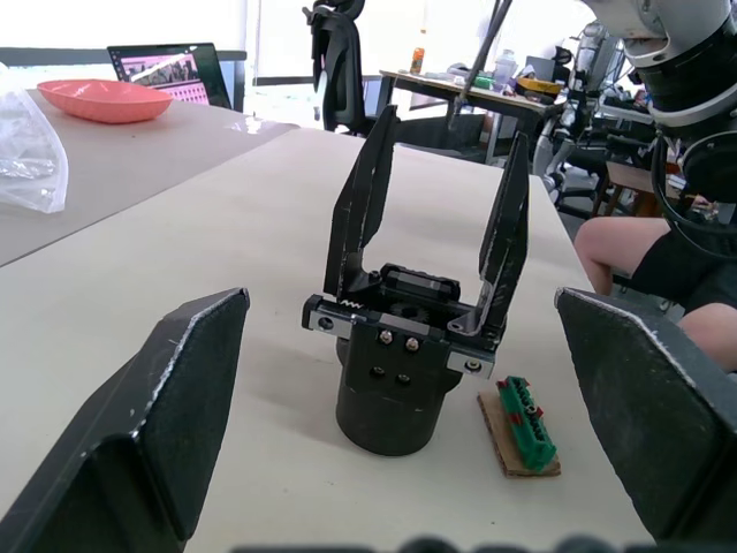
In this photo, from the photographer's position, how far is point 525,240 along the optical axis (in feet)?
0.524

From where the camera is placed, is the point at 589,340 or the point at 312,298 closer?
the point at 589,340

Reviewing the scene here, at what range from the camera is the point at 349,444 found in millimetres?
205

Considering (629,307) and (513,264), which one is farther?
(513,264)

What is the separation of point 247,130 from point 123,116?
163mm

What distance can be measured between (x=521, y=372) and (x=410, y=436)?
0.100m

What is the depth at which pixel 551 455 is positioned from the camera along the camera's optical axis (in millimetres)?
200

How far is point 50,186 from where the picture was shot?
1.207 ft

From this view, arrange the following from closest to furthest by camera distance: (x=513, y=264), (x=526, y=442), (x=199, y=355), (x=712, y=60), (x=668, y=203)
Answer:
(x=199, y=355), (x=513, y=264), (x=526, y=442), (x=712, y=60), (x=668, y=203)

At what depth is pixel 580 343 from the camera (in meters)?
0.091

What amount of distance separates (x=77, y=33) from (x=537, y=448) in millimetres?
1117

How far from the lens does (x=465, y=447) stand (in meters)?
0.213

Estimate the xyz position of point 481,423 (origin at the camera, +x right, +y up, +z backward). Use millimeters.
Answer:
(56, -74, -227)

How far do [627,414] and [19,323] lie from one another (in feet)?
0.923

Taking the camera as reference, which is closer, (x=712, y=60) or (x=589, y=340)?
(x=589, y=340)

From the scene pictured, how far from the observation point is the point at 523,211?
15.5cm

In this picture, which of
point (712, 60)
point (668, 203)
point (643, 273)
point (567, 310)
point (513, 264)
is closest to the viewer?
point (567, 310)

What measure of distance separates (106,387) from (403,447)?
158 millimetres

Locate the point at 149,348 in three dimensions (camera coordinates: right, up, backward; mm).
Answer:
(-34, -11, -69)

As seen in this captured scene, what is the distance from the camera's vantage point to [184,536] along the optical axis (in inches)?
2.70

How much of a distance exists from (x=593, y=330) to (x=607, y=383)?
0.011 meters

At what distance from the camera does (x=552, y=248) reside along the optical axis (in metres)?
0.445

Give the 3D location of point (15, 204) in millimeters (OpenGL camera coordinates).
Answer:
(-274, 55, -346)
